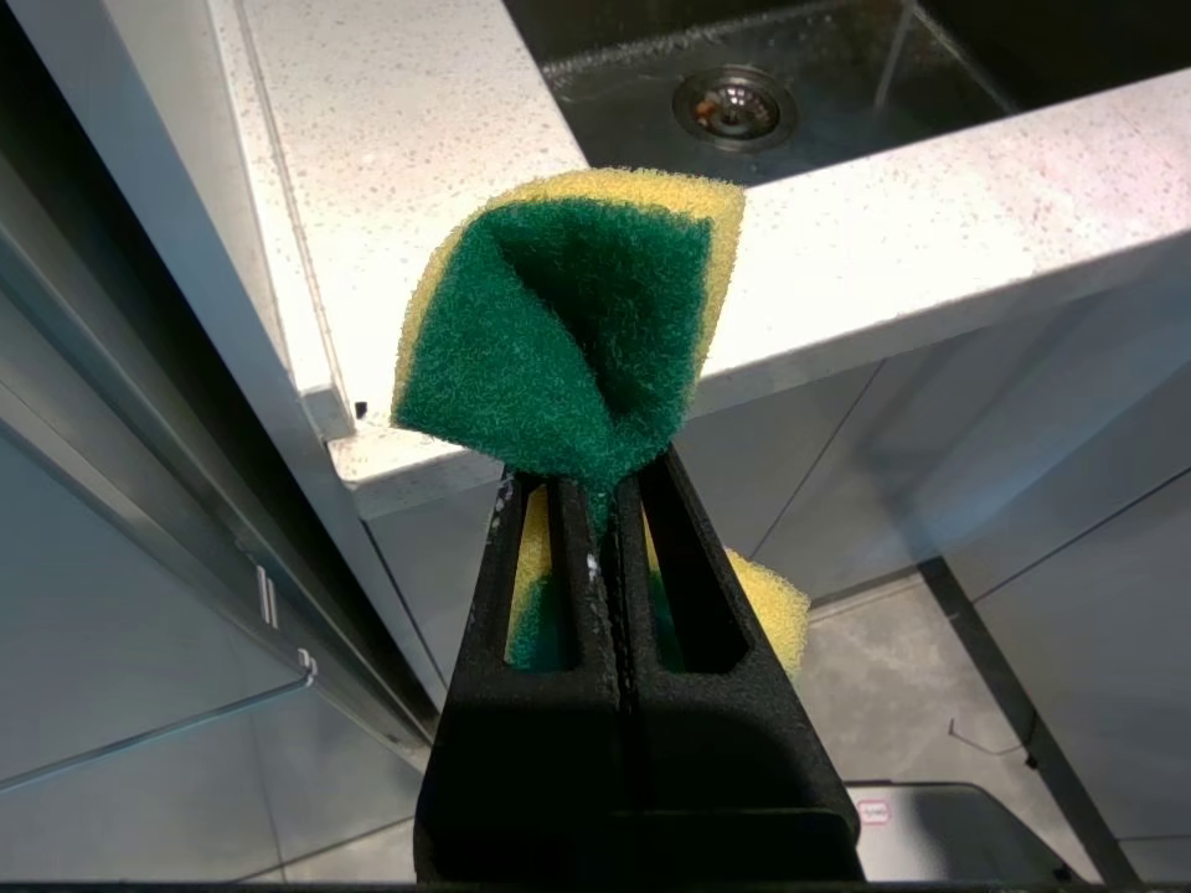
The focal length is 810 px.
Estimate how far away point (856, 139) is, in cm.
75.5
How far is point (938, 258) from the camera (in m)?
0.389
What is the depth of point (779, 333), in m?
0.370
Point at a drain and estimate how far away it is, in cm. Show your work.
Location: (733, 103)
Opposite edges: (674, 108), (797, 108)
Span in the image = 797 - 674 = 123 px
Physical span ≈ 11.9 cm
Distance from the camera = focal length · physical span / span in the image = 810 · 11.9 / 123 = 78.4 cm
